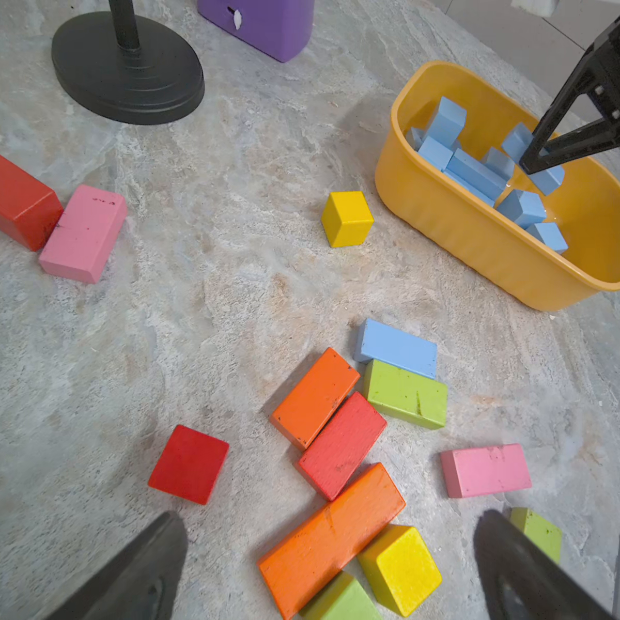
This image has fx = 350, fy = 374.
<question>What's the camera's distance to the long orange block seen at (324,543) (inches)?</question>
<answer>Approximately 7.3 in.</answer>
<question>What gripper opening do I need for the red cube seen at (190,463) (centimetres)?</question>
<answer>2.8 cm</answer>
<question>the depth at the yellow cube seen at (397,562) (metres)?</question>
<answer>Depth: 0.179 m.</answer>
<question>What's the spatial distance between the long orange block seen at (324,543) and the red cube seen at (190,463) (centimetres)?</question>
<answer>~8.2 cm</answer>
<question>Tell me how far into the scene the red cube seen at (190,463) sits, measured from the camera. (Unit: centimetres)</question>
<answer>Approximately 16.9 cm.</answer>
